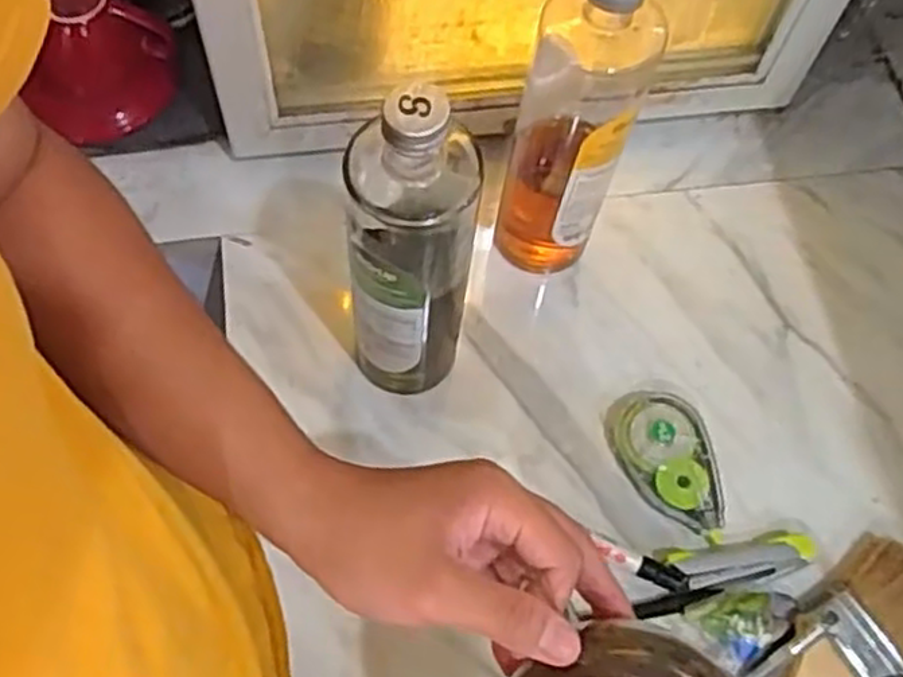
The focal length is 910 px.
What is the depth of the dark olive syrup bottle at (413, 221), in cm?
54.1
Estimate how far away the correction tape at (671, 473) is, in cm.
61.8
